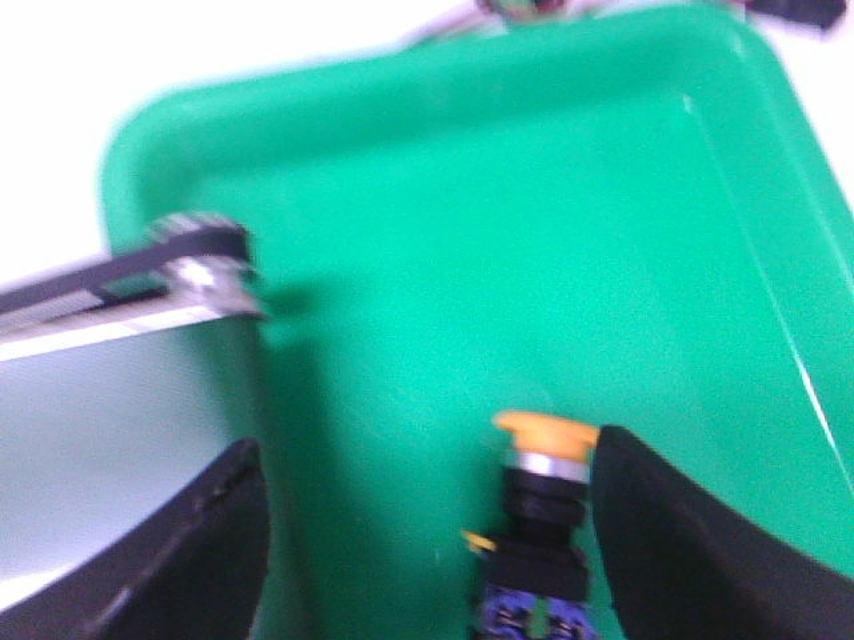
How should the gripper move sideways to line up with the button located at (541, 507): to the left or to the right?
right
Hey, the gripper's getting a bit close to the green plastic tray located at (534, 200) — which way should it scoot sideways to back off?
left
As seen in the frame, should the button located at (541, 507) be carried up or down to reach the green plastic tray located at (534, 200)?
up
